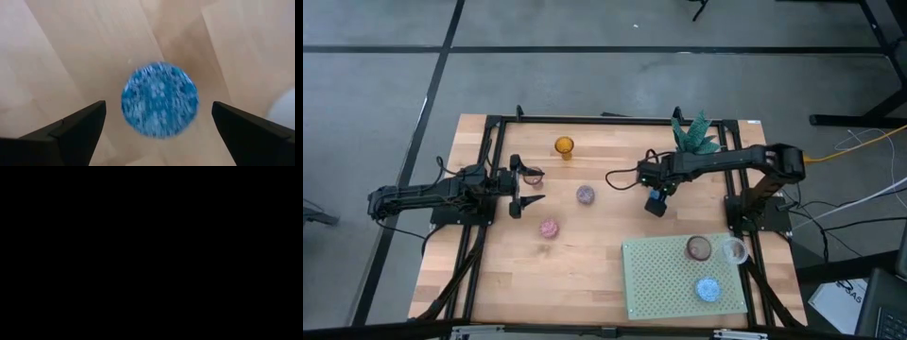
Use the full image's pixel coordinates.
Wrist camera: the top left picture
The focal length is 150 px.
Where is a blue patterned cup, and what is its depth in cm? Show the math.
Location: (160, 99)
Endpoints: (132, 73), (185, 127)
Size in pixels = sqrt((185 - 132)**2 + (127 - 73)**2) = 76 px
Physical size ~ 6.1 cm
Distance from the camera = focal length * physical size / size in pixels = 150 * 6.1 / 76 = 12.0 cm
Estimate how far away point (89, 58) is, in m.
0.145
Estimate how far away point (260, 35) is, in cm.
14.2
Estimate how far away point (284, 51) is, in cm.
14.6
